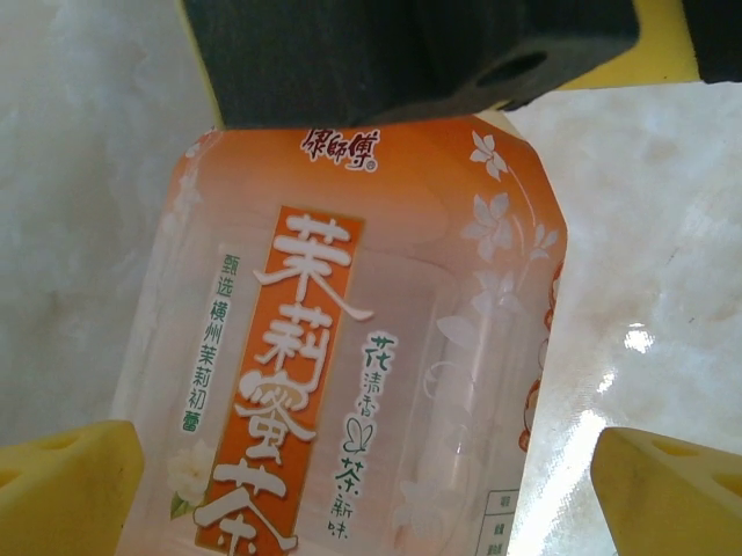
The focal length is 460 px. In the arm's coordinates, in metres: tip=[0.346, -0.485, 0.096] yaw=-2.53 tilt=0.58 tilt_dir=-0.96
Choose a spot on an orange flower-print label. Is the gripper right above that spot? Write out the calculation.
Orange flower-print label: pixel (248, 512)
Spot straight below the gripper: (367, 448)
Gap right in the image ≈ -0.023 m
Gap up in the image ≈ -0.010 m
Image right, in the arm's axes = (cos(yaw), sin(yaw)) = (cos(-2.53), sin(-2.53)) = (-0.819, -0.574)
Image up, in the arm's axes = (-sin(yaw), cos(yaw)) = (0.574, -0.819)
Move = gap right * image right + gap up * image up = -0.023 * (-0.819, -0.574) + (-0.010) * (0.574, -0.819) = (0.013, 0.021) m
New position = tip + move = (0.346, -0.485) + (0.013, 0.021) = (0.359, -0.464) m
Length of the move = sqrt(0.013^2 + 0.021^2) = 0.025 m
Lined up (within 0.02 m)? 0.025 >= 0.02, so no
